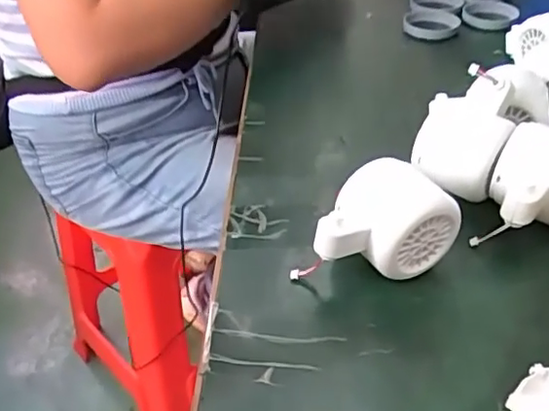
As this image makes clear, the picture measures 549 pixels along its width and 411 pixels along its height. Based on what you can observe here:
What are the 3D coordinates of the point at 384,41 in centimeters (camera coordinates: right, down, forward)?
(12.3, -18.4, 67.3)

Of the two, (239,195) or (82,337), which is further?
(82,337)

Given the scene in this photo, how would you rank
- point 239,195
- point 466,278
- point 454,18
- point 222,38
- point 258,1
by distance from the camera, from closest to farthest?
point 466,278
point 239,195
point 258,1
point 454,18
point 222,38

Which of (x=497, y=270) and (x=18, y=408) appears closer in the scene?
(x=497, y=270)

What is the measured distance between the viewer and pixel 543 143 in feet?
1.27

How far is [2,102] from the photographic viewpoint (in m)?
0.73

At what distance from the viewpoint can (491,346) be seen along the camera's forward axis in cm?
32.7

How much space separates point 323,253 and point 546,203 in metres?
0.15

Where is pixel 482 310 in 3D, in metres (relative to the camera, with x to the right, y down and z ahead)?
(0.122, 0.062, 0.352)

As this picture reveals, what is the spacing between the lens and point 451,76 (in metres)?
0.65

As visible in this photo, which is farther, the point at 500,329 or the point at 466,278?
the point at 466,278

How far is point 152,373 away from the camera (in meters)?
1.00

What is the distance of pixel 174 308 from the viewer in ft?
2.99

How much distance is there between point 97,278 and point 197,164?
0.46 meters

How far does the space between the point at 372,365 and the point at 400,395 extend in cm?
2.2

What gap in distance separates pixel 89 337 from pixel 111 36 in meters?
0.76

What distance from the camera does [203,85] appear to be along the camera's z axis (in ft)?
2.40

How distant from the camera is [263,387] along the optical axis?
0.978ft

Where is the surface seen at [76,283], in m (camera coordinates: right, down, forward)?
(-0.365, 0.143, 1.089)

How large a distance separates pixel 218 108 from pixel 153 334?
0.38 m

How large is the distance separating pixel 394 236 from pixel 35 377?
105.3 cm

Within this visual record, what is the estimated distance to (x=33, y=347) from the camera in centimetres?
122.3

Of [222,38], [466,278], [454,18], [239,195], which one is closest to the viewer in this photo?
[466,278]
